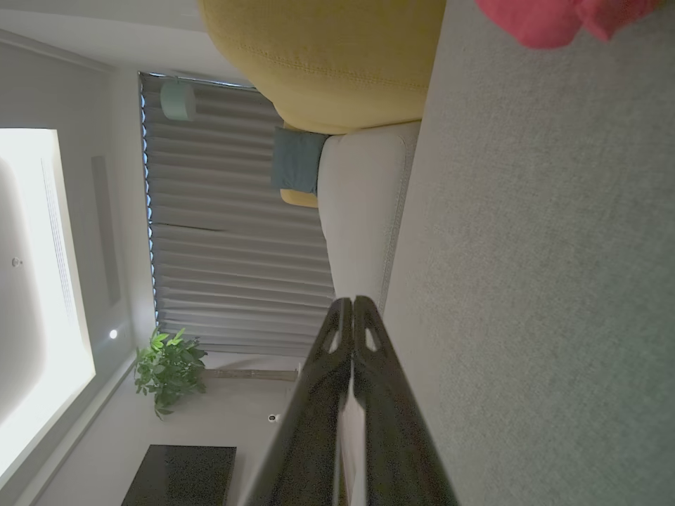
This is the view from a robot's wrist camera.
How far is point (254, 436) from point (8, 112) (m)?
3.0 m
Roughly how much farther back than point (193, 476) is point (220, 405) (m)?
0.8 m
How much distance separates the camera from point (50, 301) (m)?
2.7 m
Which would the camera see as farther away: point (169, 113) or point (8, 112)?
point (169, 113)
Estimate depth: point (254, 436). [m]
3.1 m
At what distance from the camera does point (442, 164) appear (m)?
0.3 m
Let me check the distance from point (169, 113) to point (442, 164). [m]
3.3 m
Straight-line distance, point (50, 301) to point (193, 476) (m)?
1.8 m
